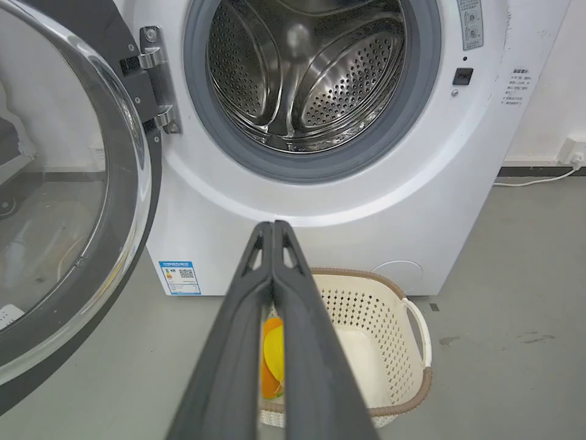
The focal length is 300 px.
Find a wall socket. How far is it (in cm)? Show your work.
Pixel: (580, 144)
Edge pixels: (570, 165), (585, 136)
Size in the image = sqrt((585 - 570)**2 + (165 - 136)**2) = 33 px
Physical size ~ 10.2 cm
Depth = focal length * physical size / size in the image = 300 * 10.2 / 33 = 92.7 cm
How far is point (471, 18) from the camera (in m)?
0.349
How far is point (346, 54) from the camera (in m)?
0.684
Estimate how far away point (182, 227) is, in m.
0.541
